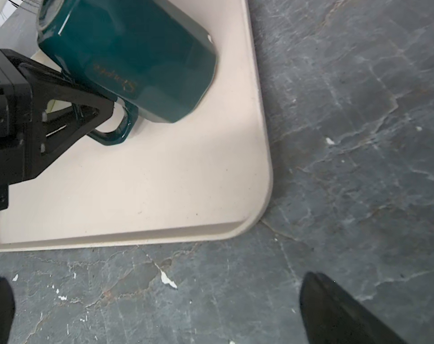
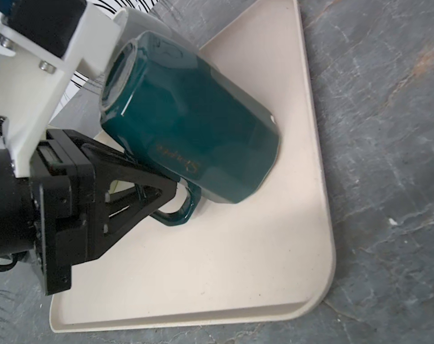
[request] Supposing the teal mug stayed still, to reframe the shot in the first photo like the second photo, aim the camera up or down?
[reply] up
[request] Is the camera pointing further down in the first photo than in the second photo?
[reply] yes
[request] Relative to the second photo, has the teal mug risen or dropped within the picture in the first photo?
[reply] risen
